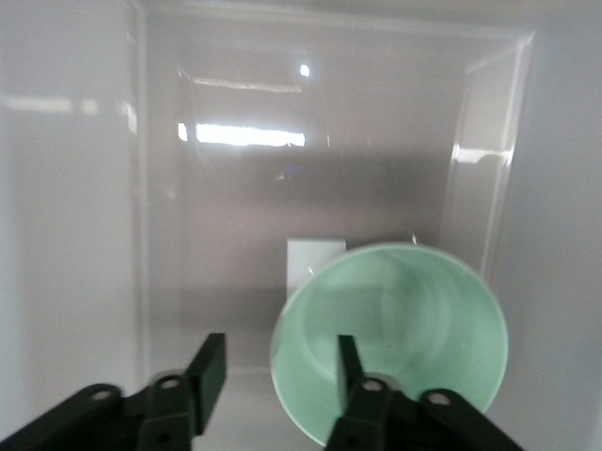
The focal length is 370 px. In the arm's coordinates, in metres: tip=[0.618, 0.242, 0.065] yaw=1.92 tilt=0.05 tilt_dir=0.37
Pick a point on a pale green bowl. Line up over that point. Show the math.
Pale green bowl: at (415, 330)
Going straight down, the gripper lands at: (284, 342)
Gap right in the picture: about 0.082 m
Gap up in the picture: about -0.015 m, ignoring height (the point only appears above the landing spot because of the viewpoint)
Picture right, in the arm's axes = (cos(yaw), sin(yaw)) = (cos(1.92), sin(1.92)) = (-0.342, 0.940)
Picture up, in the arm's axes = (-sin(yaw), cos(yaw)) = (-0.940, -0.342)
Move = gap right * picture right + gap up * picture up = 0.082 * (-0.342, 0.940) + (-0.015) * (-0.940, -0.342) = (-0.014, 0.082) m
New position = tip + move = (0.618, 0.242) + (-0.014, 0.082) = (0.604, 0.324) m
Length of the move = sqrt((-0.014)^2 + 0.082^2) = 0.083 m
Lined up before the move (within 0.02 m)? 0.083 >= 0.02, so no
